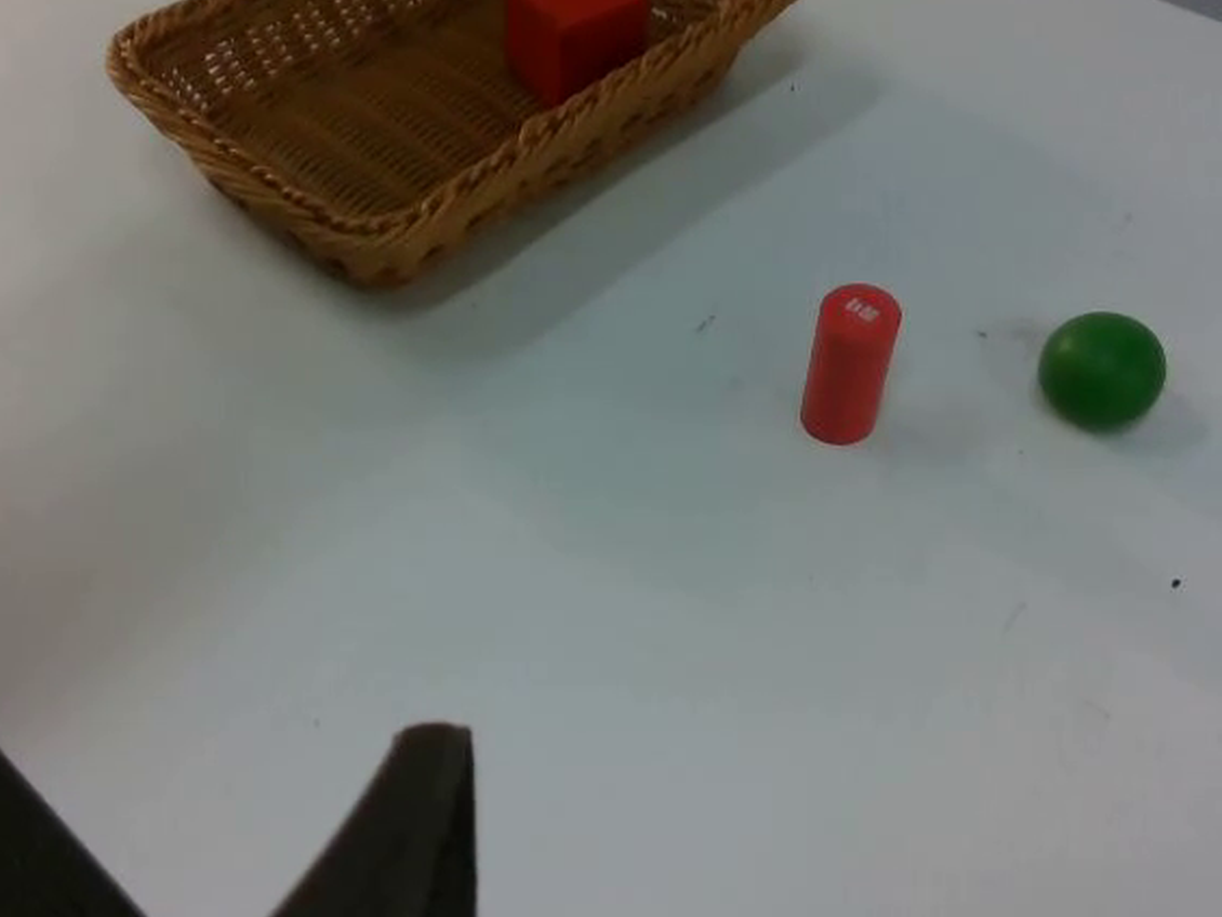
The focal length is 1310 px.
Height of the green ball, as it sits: 1.5 in
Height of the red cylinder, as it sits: 2.3 in
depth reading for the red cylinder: 18.3 in
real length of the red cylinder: 2.5 in
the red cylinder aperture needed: 1.0 in
